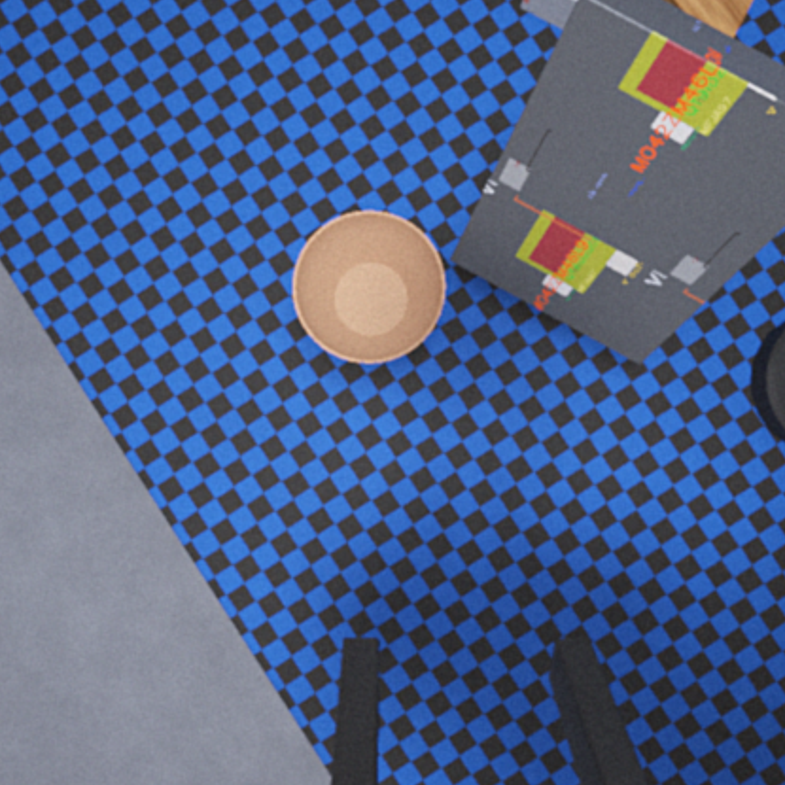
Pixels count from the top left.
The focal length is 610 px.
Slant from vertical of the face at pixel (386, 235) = 29 deg
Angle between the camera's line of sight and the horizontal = 87 deg
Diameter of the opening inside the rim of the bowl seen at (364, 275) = 8.4 cm
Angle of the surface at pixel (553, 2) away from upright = 0 deg
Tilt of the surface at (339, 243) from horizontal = 60 deg
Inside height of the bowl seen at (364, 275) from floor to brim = 3.4 cm
